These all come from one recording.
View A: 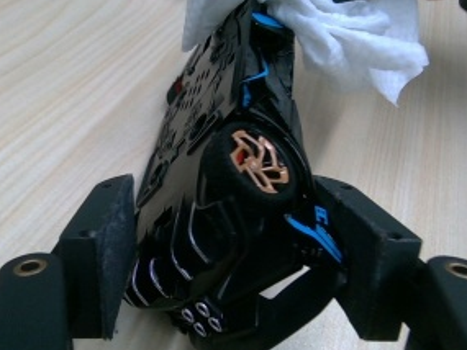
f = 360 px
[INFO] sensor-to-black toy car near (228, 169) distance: 74 mm
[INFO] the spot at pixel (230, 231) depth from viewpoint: 74 mm
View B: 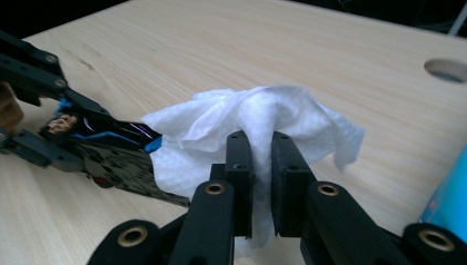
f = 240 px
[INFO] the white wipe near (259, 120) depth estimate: 95 mm
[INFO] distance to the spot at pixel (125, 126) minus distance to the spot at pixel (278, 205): 86 mm
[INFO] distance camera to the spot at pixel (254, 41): 338 mm
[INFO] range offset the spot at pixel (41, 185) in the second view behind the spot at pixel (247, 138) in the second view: 105 mm
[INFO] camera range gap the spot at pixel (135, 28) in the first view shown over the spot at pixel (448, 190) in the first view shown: 36 mm
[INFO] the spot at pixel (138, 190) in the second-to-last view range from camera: 149 mm
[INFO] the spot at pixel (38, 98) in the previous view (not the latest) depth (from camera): 171 mm
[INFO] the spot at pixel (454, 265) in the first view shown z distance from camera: 69 mm
